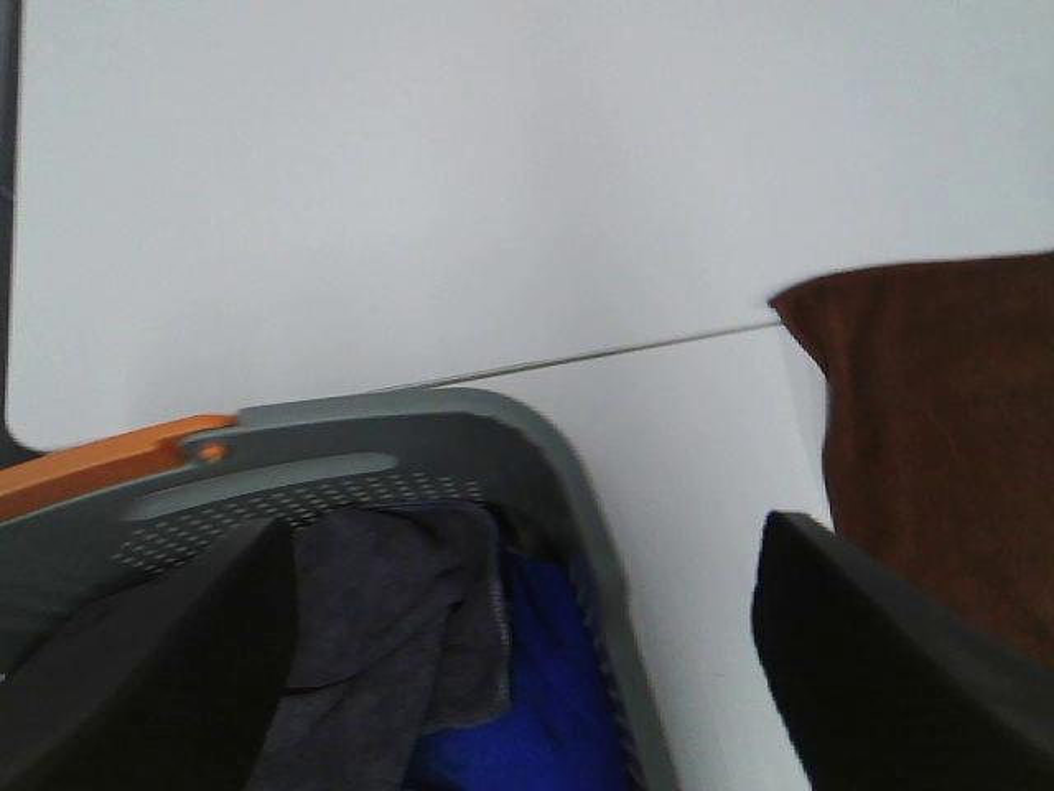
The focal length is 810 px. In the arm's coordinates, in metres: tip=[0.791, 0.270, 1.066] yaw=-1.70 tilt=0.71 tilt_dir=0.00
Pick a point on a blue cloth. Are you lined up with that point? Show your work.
Blue cloth: pixel (527, 694)
Spot straight below the gripper: (575, 625)
Gap right in the picture: about -0.022 m
Gap up in the picture: about -0.030 m
Picture right, in the arm's axes = (cos(yaw), sin(yaw)) = (cos(-1.70), sin(-1.70)) = (-0.129, -0.992)
Picture up, in the arm's axes = (-sin(yaw), cos(yaw)) = (0.992, -0.129)
Move = gap right * picture right + gap up * picture up = -0.022 * (-0.129, -0.992) + (-0.030) * (0.992, -0.129) = (-0.027, 0.026) m
Target = tip + move = (0.791, 0.270) + (-0.027, 0.026) = (0.764, 0.296) m
Length of the move = sqrt((-0.027)^2 + 0.026^2) = 0.037 m
Lined up (within 0.02 m)? 0.037 >= 0.02, so no
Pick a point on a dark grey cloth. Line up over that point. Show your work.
Dark grey cloth: pixel (381, 612)
Spot straight below the gripper: (575, 625)
Gap right in the picture: about -0.089 m
Gap up in the picture: about 0.006 m
Picture right, in the arm's axes = (cos(yaw), sin(yaw)) = (cos(-1.70), sin(-1.70)) = (-0.129, -0.992)
Picture up, in the arm's axes = (-sin(yaw), cos(yaw)) = (0.992, -0.129)
Move = gap right * picture right + gap up * picture up = -0.089 * (-0.129, -0.992) + 0.006 * (0.992, -0.129) = (0.017, 0.088) m
Target = tip + move = (0.791, 0.270) + (0.017, 0.088) = (0.808, 0.358) m
Length of the move = sqrt(0.017^2 + 0.088^2) = 0.090 m
Lined up before moving (within 0.02 m)? 0.090 >= 0.02, so no
